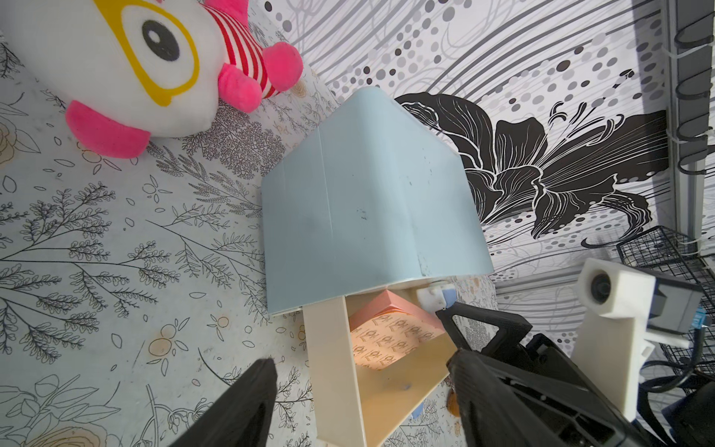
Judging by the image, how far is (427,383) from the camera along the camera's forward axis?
0.752 ft

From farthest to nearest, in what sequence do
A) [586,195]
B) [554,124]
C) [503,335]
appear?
[586,195] → [554,124] → [503,335]

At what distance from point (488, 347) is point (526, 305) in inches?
26.63

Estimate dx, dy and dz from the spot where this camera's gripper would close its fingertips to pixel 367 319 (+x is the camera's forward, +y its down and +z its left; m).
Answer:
(0.091, 0.015, -0.004)

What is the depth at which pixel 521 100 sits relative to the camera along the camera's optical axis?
16.56 inches

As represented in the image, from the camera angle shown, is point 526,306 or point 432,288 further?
point 526,306

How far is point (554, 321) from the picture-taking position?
2.300 feet

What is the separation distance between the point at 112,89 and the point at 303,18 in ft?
1.015

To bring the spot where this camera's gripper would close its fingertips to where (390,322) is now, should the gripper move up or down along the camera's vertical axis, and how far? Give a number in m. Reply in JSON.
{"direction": "down", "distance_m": 0.020}

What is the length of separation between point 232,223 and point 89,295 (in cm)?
10.5

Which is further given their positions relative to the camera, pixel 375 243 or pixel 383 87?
pixel 383 87

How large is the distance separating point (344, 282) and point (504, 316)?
14.7cm

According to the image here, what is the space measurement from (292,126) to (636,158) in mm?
608

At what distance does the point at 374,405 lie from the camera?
20.8 centimetres

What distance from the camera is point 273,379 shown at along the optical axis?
0.096 metres

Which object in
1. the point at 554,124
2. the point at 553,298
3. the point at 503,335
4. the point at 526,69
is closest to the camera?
the point at 503,335

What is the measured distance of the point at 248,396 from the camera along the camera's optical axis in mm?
76

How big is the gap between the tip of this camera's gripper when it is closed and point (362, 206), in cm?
9.5

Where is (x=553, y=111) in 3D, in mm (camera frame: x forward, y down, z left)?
(425, -179, -324)

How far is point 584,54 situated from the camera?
0.362 meters

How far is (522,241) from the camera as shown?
67.2 cm

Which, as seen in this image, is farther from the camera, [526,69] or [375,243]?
[526,69]

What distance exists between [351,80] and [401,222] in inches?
14.09

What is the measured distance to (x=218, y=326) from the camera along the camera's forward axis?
20.7 centimetres

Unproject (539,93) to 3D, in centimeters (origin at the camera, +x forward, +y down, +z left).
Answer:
(40.9, -20.0, -28.8)

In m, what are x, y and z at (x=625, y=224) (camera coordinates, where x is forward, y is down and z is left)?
(0.576, -0.001, -0.604)

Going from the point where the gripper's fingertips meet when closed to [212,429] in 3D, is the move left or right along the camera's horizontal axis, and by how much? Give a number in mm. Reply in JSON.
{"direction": "left", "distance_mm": 37}
